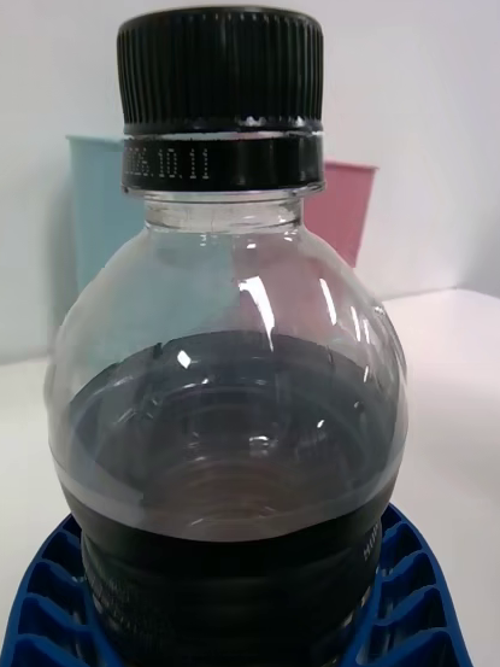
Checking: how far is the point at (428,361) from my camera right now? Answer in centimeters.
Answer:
60.3 centimeters
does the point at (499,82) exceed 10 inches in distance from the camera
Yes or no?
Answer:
yes
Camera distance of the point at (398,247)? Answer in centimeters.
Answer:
81.6 centimeters
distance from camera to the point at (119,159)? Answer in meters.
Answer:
0.349 meters
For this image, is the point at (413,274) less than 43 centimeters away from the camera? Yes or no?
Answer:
no
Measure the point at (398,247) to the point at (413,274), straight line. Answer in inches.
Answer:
3.3 inches
